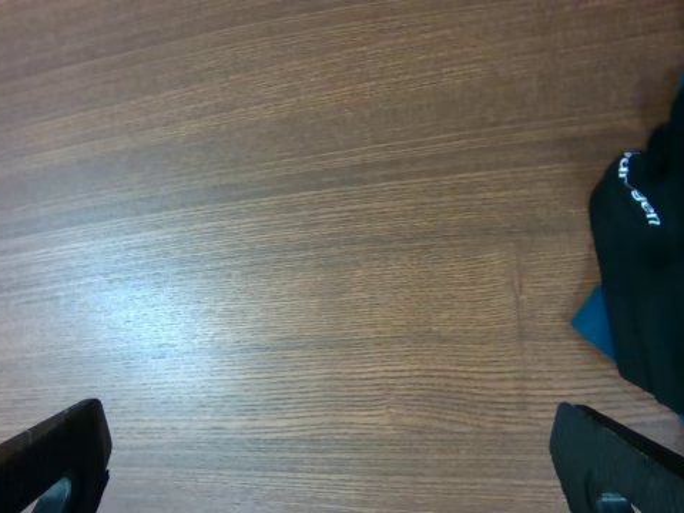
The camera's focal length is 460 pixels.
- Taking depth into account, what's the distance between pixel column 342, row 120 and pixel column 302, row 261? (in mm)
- 96 mm
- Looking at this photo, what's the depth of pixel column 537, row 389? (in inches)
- 9.8 in
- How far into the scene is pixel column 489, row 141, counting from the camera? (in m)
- 0.277 m
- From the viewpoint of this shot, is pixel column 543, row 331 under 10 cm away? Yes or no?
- No
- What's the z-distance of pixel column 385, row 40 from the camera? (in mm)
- 304 mm
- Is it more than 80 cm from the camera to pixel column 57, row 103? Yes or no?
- No
